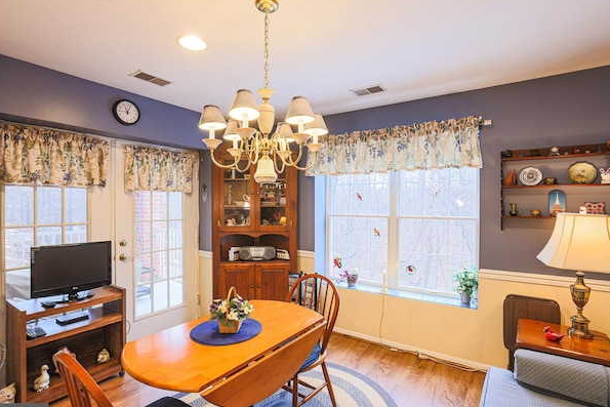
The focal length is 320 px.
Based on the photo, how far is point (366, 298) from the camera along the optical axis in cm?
334

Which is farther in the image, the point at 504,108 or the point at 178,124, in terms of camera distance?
the point at 178,124

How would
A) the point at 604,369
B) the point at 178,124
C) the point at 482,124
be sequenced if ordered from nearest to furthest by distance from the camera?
1. the point at 604,369
2. the point at 482,124
3. the point at 178,124

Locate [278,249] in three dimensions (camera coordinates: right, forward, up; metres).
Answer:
(-0.32, 3.88, -0.56)

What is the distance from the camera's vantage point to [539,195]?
251cm

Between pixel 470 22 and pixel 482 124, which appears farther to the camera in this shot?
pixel 482 124

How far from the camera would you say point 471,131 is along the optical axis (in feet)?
9.00

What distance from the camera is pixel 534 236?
8.31 ft

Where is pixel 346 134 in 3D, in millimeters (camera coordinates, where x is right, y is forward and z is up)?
(433, 3403, 723)

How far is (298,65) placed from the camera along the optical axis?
2.40m

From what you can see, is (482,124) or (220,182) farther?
(220,182)

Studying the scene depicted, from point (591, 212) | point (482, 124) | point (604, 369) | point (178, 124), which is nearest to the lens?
point (604, 369)

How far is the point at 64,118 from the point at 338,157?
242 centimetres

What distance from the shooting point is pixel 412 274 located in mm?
3286

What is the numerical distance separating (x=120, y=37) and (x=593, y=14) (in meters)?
2.72

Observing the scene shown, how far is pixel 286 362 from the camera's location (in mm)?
1638

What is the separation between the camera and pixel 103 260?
2683mm

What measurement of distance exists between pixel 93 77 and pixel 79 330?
1.98 m

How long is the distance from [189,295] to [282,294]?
1220 millimetres

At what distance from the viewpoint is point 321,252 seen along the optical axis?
374 cm

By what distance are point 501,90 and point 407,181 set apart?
1122 mm

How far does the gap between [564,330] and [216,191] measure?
10.9 feet

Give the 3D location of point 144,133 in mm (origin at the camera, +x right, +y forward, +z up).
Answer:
(-1534, 3084, 664)
